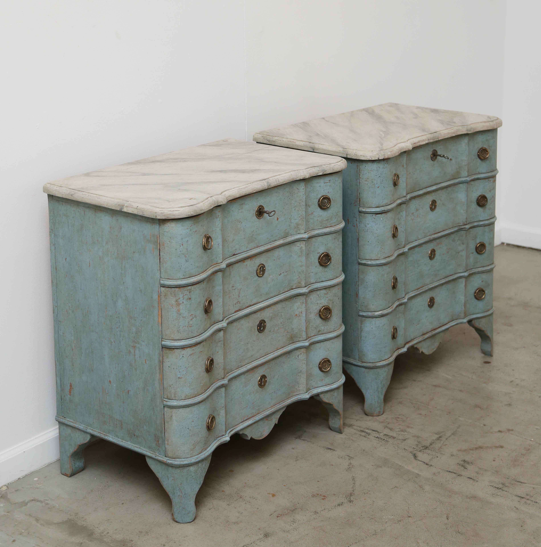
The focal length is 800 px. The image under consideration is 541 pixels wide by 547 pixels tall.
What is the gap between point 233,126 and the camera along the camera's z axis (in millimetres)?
3355

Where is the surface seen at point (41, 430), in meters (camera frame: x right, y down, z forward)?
(-0.82, 0.56, 2.86)

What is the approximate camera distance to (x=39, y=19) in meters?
2.57

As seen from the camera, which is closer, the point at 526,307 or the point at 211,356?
the point at 211,356

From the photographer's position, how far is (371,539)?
7.98ft

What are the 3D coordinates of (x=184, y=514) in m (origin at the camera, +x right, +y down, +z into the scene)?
(-0.27, 0.75, 2.51)

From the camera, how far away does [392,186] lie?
292 cm

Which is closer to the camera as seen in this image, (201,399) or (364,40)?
(201,399)

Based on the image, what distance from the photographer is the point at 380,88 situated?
4.07 m

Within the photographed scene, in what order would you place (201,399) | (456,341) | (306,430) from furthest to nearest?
(456,341) → (306,430) → (201,399)

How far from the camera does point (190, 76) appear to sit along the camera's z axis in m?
3.12

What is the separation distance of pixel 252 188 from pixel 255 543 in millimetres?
1072

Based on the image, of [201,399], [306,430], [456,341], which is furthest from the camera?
[456,341]

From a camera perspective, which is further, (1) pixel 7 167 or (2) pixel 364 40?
(2) pixel 364 40

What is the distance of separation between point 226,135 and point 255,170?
2.57 ft

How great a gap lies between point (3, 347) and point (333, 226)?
1.19 metres

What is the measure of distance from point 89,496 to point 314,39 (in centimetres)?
220

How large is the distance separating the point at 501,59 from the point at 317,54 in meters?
1.76

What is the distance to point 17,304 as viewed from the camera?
2709 millimetres

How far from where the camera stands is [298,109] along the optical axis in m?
3.64

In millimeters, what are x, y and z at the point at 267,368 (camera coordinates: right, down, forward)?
(-11, 320, 2709)

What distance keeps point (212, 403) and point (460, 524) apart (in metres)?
0.86

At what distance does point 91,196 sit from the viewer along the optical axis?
2.38m
